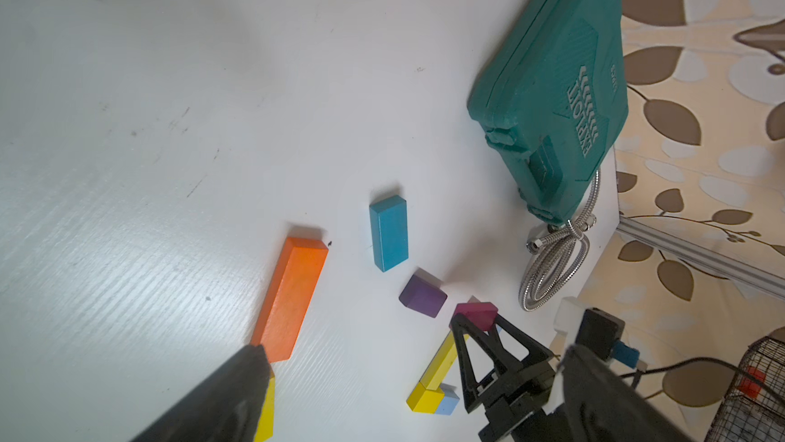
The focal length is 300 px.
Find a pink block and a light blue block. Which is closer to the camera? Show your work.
Pink block: at (480, 312), depth ≈ 36.0 cm
Light blue block: at (390, 210), depth ≈ 25.3 cm
Depths: 25.3 < 36.0
Closer to the camera: light blue block
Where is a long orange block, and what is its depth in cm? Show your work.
Position in the image: (299, 263)
Endpoints: (267, 291), (308, 306)
Size in the image = √((308 - 267)² + (306 - 291)²) = 44 px
Physical size ≈ 3.1 cm
Distance from the camera = focal length · physical size / size in the image = 300 · 3.1 / 44 = 21.1 cm
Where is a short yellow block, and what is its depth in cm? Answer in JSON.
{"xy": [426, 399], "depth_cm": 40.2}
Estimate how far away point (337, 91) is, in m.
0.20
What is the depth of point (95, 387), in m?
0.17
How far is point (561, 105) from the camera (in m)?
0.29
